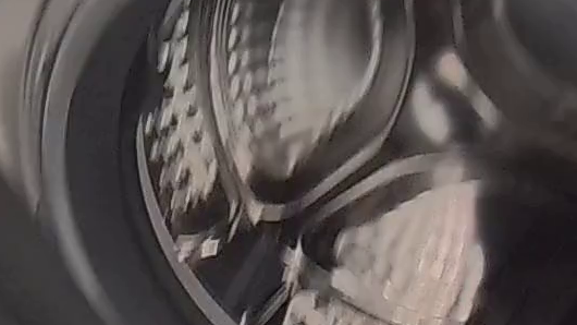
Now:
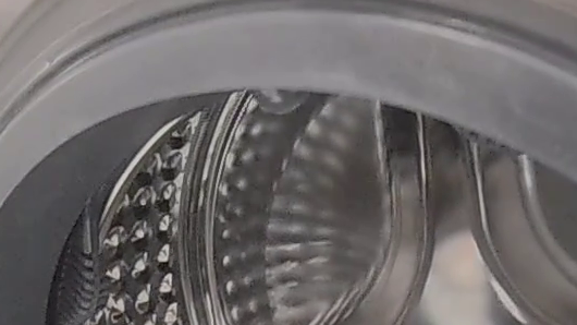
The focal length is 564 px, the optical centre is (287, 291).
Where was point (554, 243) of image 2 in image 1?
[516, 58]
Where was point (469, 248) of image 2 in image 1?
[450, 63]
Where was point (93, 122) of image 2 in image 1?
out of view
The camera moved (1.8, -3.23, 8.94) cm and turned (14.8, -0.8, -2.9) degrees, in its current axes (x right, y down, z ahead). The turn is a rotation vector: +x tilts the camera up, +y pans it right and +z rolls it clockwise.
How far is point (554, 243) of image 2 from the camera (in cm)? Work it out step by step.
In image 1: (516, 58)
Lens distortion: too large to triangulate
Depth by eye ≈ 34.5 cm
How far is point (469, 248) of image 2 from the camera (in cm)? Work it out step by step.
In image 1: (450, 63)
Lens distortion: too large to triangulate
Depth by eye ≈ 36.7 cm
